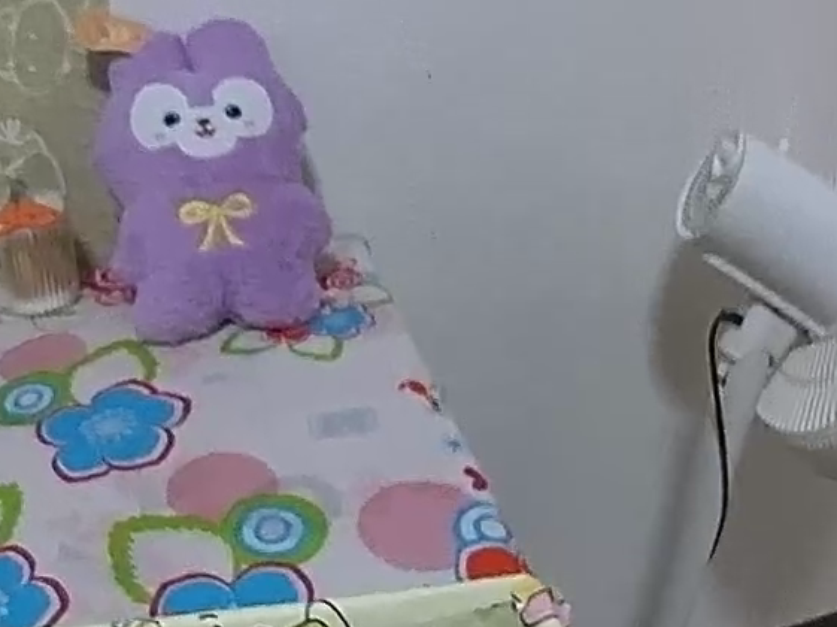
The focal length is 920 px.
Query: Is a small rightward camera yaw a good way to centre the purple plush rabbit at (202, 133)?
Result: no
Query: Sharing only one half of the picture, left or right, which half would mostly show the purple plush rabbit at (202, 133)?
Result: left
